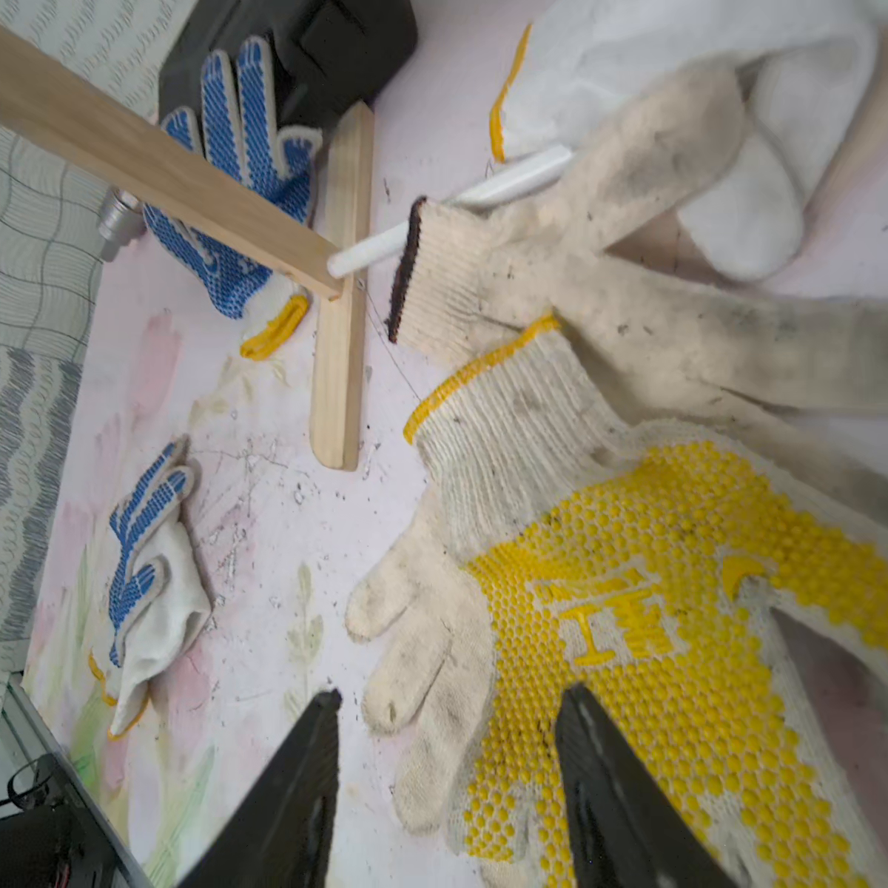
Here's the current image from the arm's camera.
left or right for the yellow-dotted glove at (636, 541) right
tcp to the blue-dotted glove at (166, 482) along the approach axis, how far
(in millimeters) 278
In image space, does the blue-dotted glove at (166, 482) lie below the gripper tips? Nope
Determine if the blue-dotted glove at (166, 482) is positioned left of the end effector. Yep
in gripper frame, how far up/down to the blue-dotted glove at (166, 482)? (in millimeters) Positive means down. 124
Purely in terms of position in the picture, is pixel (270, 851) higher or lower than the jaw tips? Lower
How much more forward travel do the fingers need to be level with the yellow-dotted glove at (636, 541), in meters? 0.055
